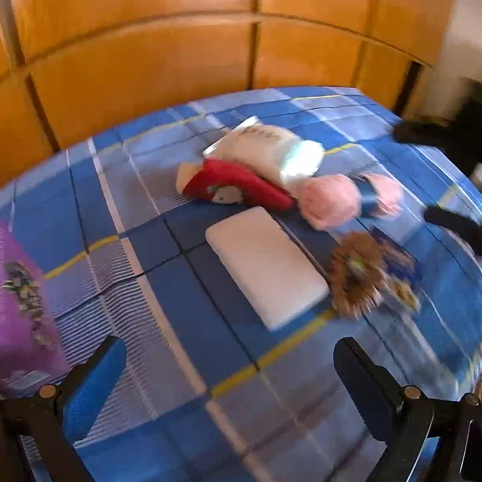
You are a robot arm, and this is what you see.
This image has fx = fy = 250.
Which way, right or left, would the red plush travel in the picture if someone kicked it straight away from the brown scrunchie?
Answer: left
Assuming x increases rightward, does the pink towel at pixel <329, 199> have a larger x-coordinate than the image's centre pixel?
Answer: yes
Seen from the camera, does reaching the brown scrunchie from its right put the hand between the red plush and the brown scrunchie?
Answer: no
